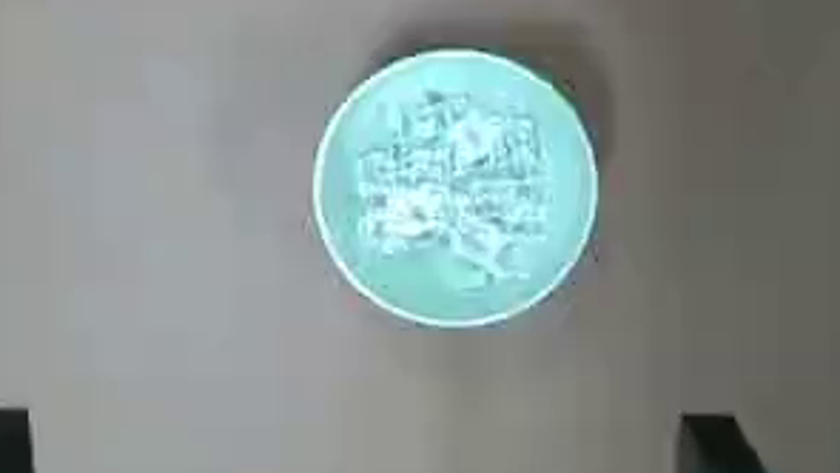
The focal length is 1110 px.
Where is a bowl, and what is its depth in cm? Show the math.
Location: (454, 183)
Endpoints: (314, 189), (599, 189)
Apparent size = 599 - 314 = 285 px
Actual size: about 14.2 cm
Distance = focal length * actual size / apparent size = 1110 * 14.2 / 285 = 55.3 cm
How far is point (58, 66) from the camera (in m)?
0.581
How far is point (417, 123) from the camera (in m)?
0.565
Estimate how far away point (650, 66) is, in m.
0.575
